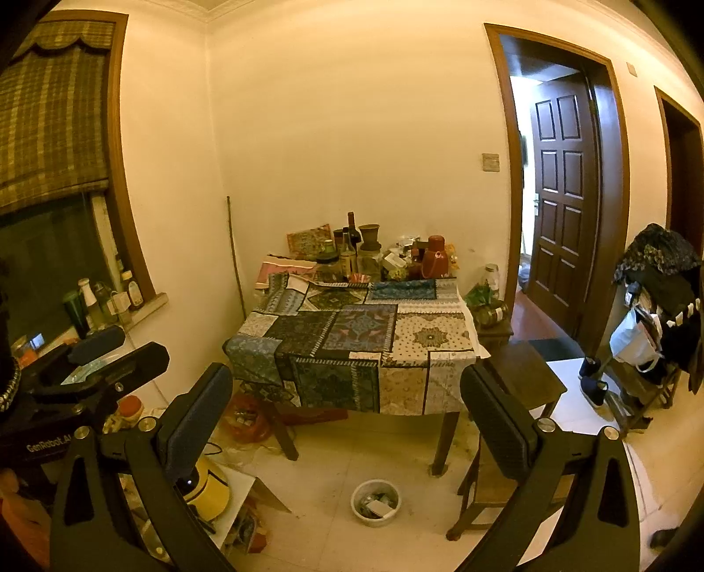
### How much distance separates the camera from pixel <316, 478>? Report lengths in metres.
0.978 m

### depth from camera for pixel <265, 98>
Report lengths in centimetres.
106.7 cm

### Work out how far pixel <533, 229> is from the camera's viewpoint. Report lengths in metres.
1.951 m

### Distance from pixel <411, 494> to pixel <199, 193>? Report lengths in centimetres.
168.8 cm

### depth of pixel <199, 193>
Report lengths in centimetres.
115.8 cm

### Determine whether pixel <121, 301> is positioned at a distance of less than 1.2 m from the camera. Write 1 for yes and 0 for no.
1

